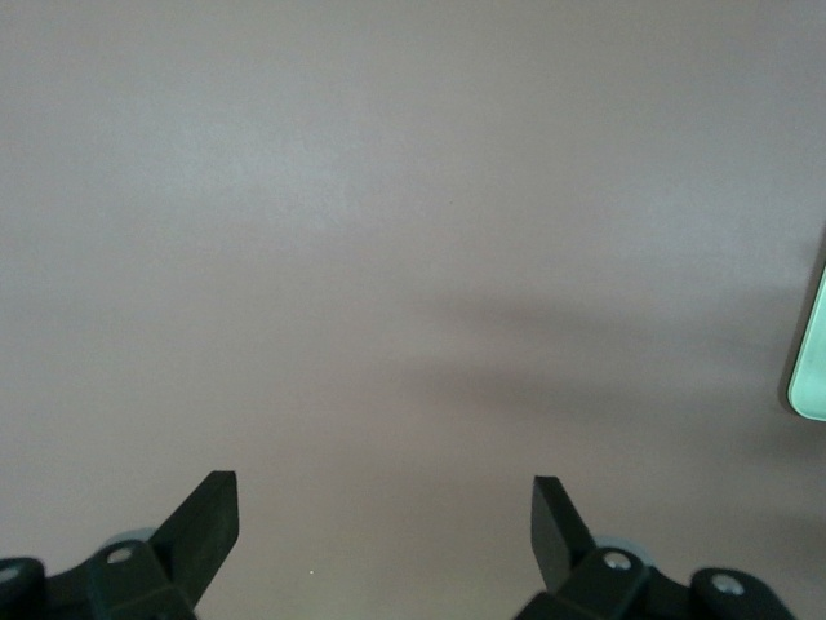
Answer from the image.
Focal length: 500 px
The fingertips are 17.7 in off the table.
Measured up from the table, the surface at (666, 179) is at 0.0 in.
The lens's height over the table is 23.7 in.
